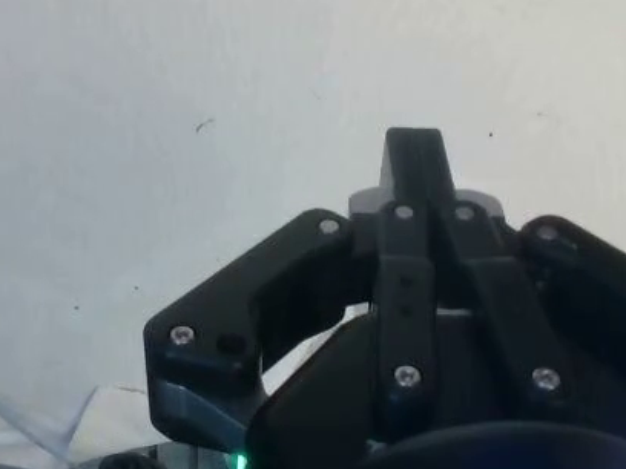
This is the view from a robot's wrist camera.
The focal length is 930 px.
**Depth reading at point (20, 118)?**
65.5 centimetres

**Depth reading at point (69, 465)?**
90.8 centimetres

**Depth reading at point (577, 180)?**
67.4 centimetres

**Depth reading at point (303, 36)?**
60.6 centimetres

